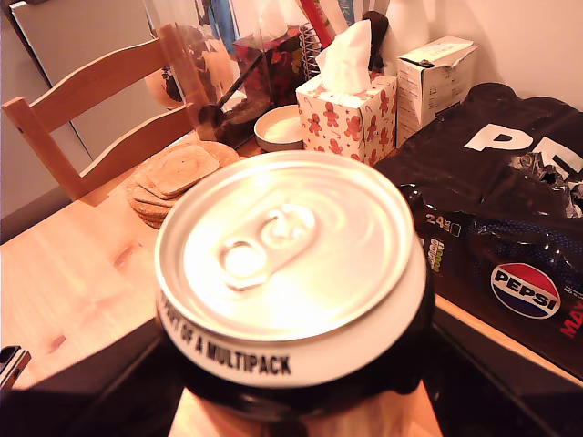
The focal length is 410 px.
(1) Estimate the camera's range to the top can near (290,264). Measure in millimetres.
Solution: Close to 75 mm.
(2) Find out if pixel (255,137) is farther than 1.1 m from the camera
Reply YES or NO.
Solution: NO
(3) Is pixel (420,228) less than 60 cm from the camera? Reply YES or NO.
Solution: YES
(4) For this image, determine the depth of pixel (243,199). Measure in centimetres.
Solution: Its depth is about 9.1 cm.
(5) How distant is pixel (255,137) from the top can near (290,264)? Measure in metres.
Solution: approx 0.670 m
